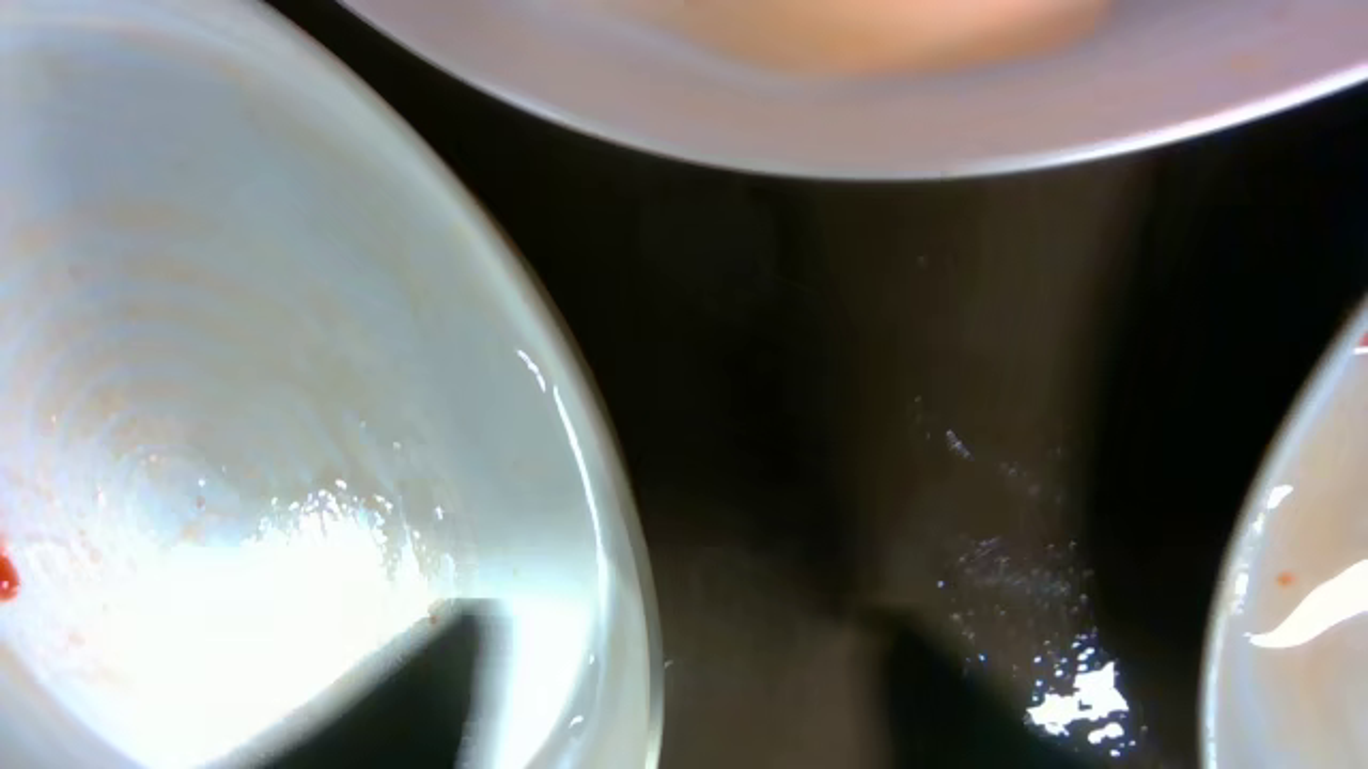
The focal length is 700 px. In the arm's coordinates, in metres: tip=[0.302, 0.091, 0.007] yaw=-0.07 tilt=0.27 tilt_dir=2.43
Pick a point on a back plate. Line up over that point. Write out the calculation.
Back plate: pixel (858, 86)
Going straight down, the gripper lands at: (699, 574)
Offset right in the image ≈ 0.020 m
Offset up in the image ≈ 0.071 m
Image right, in the arm's axes = (cos(yaw), sin(yaw)) = (cos(-0.07), sin(-0.07)) = (0.998, -0.070)
Image up, in the arm's axes = (-sin(yaw), cos(yaw)) = (0.070, 0.998)
Move = offset right · image right + offset up · image up = 0.020 · (0.998, -0.070) + 0.071 · (0.070, 0.998) = (0.025, 0.069) m
Target = tip + move = (0.302, 0.091) + (0.025, 0.069) = (0.327, 0.160) m
Distance to move = √(0.025² + 0.069²) = 0.073 m
Lined up to begin with (within 0.02 m)? 0.073 ≥ 0.02, so no
